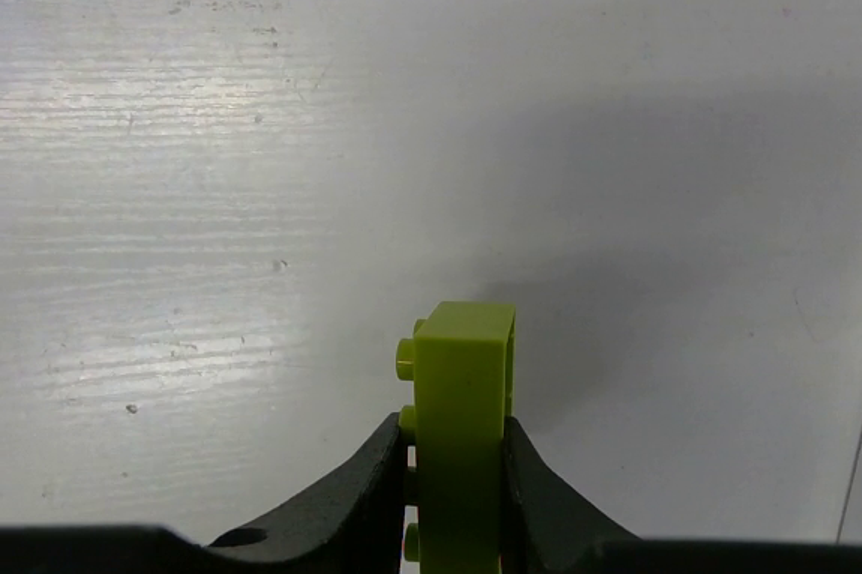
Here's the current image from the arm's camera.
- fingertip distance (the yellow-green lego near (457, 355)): 3.6 cm.
